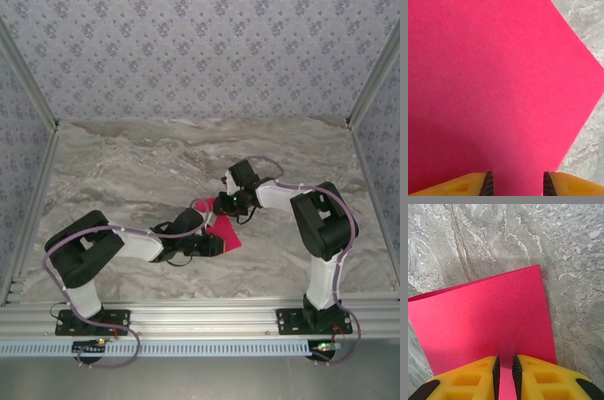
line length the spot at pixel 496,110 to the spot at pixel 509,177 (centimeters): 2.3
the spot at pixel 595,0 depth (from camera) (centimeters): 13.8
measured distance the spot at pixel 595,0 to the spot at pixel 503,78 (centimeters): 6.5
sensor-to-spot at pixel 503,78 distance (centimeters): 10.5
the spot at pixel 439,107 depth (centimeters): 9.1
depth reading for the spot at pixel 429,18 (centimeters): 8.7
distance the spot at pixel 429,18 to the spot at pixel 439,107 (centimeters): 2.5
